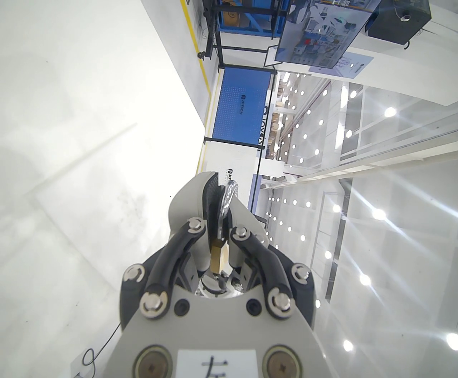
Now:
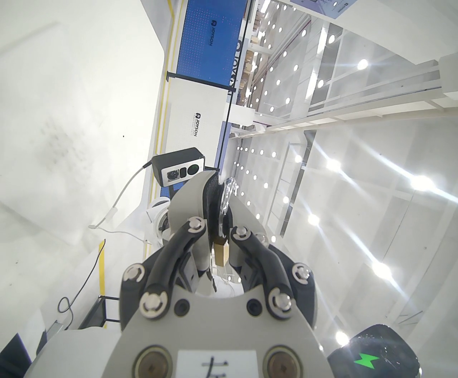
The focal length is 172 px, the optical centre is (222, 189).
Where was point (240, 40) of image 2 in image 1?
[266, 105]
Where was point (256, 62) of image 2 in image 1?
[281, 121]
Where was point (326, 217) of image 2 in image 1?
[380, 276]
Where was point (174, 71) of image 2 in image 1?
[210, 136]
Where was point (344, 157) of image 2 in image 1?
[389, 206]
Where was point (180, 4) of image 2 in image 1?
[215, 85]
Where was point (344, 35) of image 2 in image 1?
[365, 89]
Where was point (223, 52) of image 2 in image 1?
[252, 117]
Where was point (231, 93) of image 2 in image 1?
[260, 149]
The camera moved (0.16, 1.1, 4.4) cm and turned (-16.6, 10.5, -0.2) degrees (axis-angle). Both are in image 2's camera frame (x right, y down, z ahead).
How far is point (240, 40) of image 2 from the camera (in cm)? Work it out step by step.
Same point in image 1: (266, 105)
Lens distortion: too large to triangulate
Estimated depth ≈ 255.9 cm
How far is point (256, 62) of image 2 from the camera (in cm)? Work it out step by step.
Same point in image 1: (281, 121)
Lens distortion: small
With the camera's turn undone = (281, 121) rotated by (16.6, -10.5, 0.2) degrees = (255, 60)
Shift in y = 60 − 62 = -2 px, too small to triangulate
Estimated depth ≈ 532.8 cm
